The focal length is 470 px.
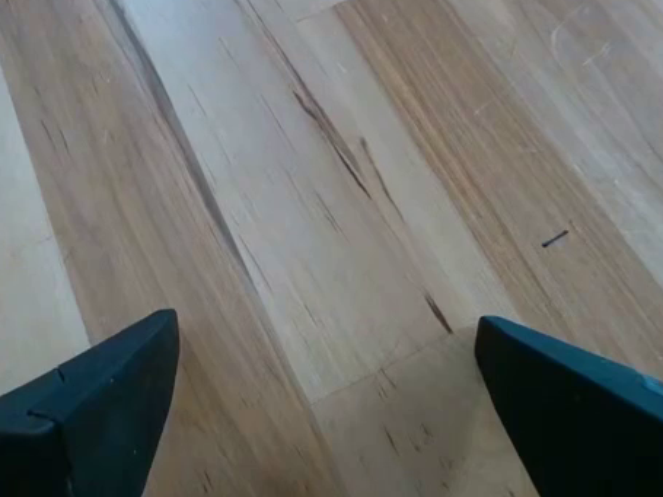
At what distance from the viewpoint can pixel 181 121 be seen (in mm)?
137

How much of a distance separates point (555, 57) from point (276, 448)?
13.2cm

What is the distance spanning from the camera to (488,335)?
0.348ft

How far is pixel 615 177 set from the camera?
0.426 ft

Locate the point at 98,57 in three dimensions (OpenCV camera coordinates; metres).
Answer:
(-0.074, -0.061, 0.144)

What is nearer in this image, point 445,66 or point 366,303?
point 366,303

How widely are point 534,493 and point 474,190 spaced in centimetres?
7.4

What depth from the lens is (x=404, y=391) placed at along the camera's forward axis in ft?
0.376

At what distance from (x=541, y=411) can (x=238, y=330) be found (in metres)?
0.070

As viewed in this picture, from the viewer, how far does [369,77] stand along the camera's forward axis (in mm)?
140

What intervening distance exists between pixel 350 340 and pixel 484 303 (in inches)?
1.36

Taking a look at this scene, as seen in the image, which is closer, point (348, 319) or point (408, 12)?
point (348, 319)

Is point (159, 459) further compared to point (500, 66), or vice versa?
point (500, 66)

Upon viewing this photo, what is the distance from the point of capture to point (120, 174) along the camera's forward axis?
0.132 meters

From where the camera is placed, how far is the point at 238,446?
11.1 centimetres

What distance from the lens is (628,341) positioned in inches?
4.62

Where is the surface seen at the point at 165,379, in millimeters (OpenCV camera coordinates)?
(-33, 26, 91)

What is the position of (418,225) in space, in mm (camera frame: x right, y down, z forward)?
(23, -6, 127)

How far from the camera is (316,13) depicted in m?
0.147

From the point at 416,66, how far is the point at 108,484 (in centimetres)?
12.9

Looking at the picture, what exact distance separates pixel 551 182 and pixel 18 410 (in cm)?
12.8
